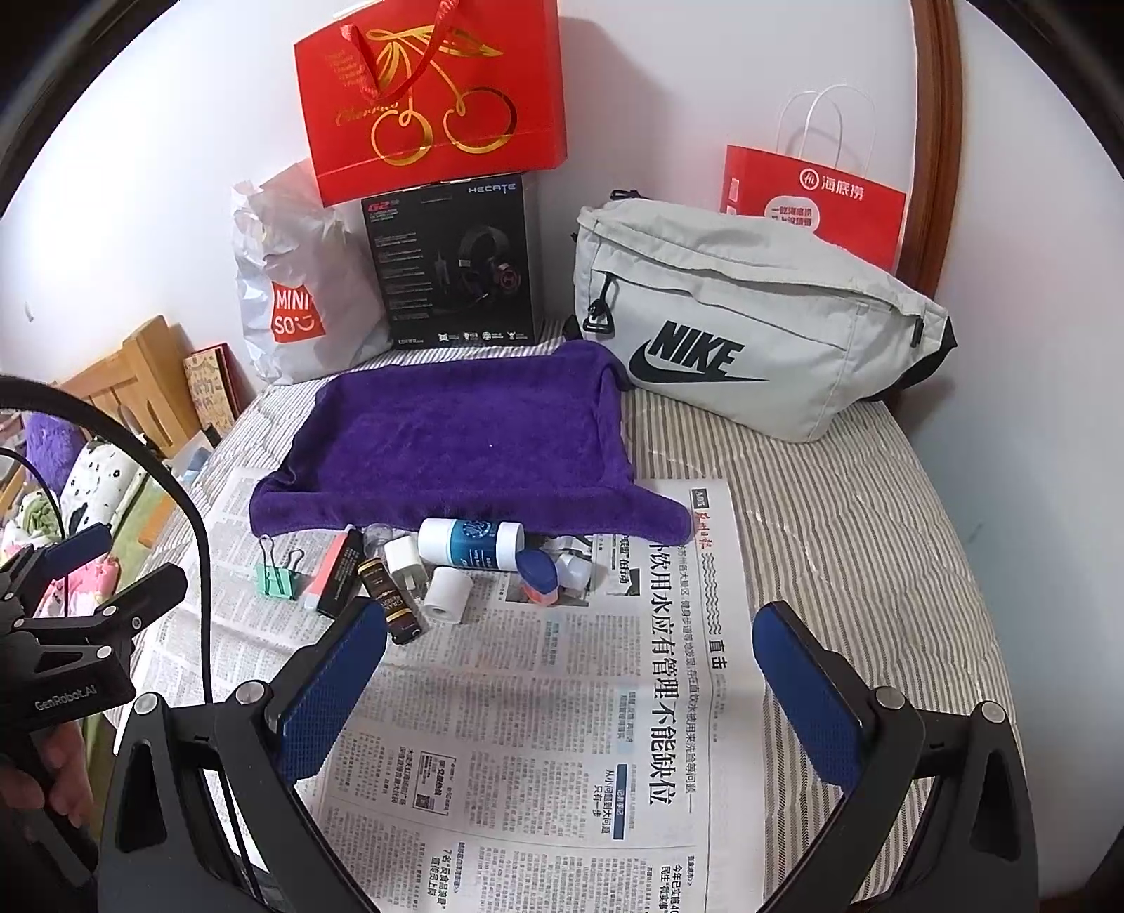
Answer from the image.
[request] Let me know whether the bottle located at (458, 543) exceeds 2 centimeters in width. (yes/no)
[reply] Yes.
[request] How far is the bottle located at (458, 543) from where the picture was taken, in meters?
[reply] 0.302 meters.
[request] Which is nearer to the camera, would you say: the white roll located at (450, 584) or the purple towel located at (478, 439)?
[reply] The white roll.
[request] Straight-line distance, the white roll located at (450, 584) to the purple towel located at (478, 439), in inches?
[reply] 7.0 inches.
